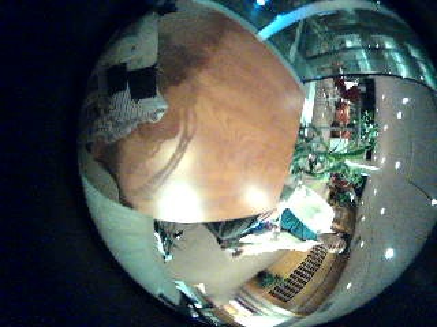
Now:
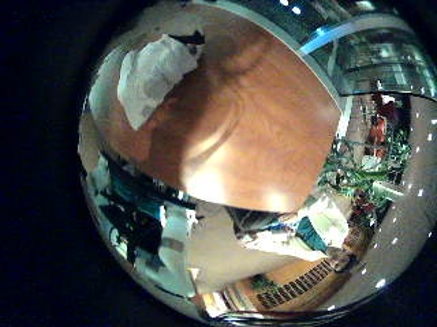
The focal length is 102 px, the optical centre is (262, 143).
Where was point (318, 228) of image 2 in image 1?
[303, 218]
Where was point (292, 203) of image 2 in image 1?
[267, 200]
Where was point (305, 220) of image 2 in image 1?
[286, 212]
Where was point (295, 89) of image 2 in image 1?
[248, 67]
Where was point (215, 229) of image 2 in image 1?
[199, 241]
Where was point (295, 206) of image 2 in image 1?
[270, 203]
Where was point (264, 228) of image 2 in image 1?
[245, 232]
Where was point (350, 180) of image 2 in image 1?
[323, 164]
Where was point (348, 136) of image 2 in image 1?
[315, 122]
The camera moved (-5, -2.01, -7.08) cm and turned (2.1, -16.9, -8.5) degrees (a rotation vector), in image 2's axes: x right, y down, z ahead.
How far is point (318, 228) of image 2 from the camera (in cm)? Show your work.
Match in image 1: (303, 218)
Lens distortion: too large to triangulate
Depth ≈ 58.0 cm
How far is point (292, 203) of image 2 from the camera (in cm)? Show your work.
Match in image 1: (267, 200)
Lens distortion: too large to triangulate
Depth ≈ 43.3 cm
